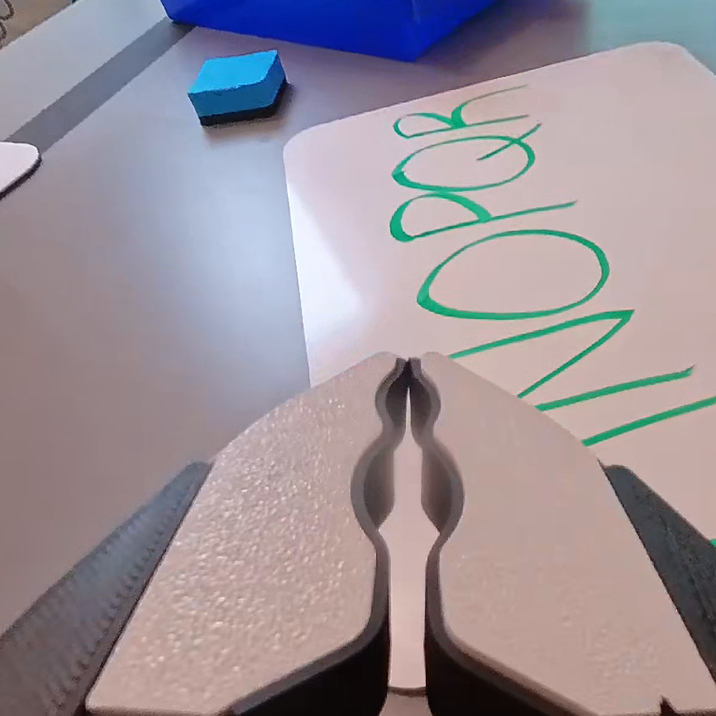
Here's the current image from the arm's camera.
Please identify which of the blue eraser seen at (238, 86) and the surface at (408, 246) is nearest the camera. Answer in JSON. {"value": "surface at (408, 246)"}
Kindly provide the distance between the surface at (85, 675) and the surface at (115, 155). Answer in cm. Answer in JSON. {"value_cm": 42}
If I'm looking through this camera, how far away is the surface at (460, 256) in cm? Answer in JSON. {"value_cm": 29}
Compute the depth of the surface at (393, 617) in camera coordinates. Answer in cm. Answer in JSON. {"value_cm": 18}
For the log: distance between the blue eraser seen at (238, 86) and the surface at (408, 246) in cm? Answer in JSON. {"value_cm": 19}
